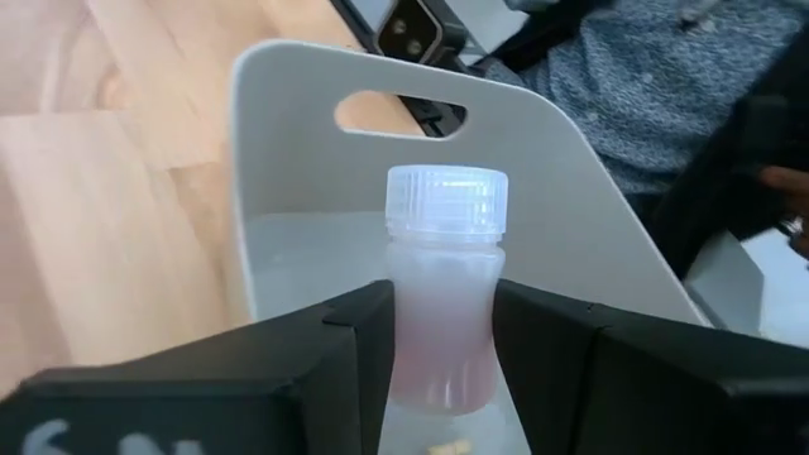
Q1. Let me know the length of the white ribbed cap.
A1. about 0.029 m

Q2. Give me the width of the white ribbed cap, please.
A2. about 0.016 m

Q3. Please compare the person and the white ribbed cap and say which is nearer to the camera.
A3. the white ribbed cap

